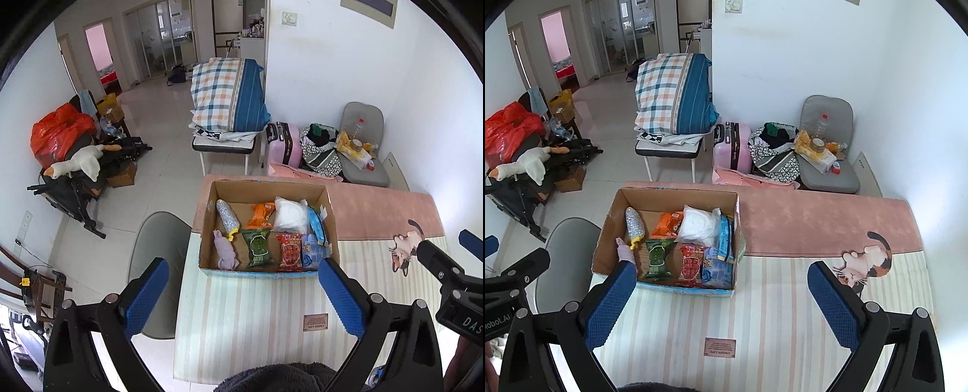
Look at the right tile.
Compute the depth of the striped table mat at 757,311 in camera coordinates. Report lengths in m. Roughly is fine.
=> About 0.45 meters
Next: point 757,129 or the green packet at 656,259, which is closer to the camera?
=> The green packet at 656,259
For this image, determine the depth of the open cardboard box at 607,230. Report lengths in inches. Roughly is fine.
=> About 18 inches
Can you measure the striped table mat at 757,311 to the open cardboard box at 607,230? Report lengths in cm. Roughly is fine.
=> About 43 centimeters
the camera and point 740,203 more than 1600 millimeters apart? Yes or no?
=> No
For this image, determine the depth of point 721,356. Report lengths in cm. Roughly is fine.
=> About 38 centimeters
